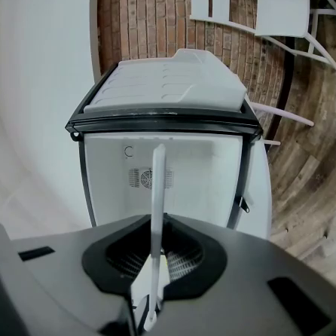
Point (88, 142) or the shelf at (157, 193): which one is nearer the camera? shelf at (157, 193)
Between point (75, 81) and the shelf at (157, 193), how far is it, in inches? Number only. 35.2
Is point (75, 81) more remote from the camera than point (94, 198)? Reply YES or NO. YES.
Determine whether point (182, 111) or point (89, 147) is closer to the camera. point (182, 111)
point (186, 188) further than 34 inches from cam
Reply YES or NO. NO.
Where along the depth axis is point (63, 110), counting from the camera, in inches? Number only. 22.8
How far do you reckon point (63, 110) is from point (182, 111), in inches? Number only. 36.8
